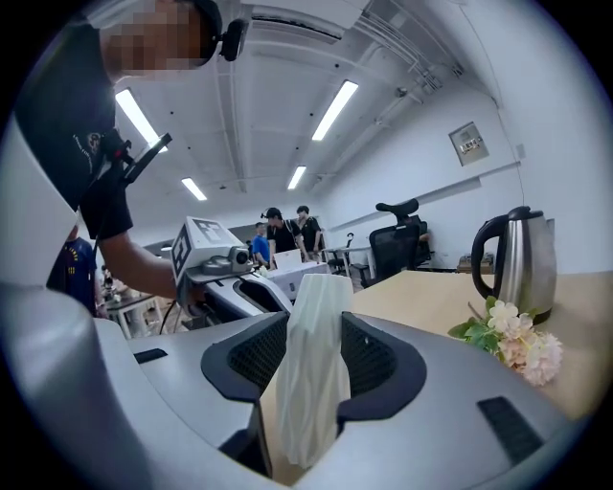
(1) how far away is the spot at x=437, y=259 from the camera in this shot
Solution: The camera is separated from the spot at x=437, y=259 by 2.16 m.
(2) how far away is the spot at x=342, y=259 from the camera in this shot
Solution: The camera is separated from the spot at x=342, y=259 by 3.91 m.
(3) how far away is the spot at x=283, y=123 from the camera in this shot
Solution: The camera is separated from the spot at x=283, y=123 by 2.32 m.
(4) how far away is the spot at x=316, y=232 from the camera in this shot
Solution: The camera is separated from the spot at x=316, y=232 by 2.67 m.
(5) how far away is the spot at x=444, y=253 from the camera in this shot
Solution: The camera is separated from the spot at x=444, y=253 by 2.00 m.
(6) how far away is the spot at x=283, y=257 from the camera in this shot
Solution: The camera is separated from the spot at x=283, y=257 by 1.81 m.
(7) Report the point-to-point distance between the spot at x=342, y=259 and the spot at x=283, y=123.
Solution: A straight line from the spot at x=342, y=259 to the spot at x=283, y=123 would be 3.49 m long.
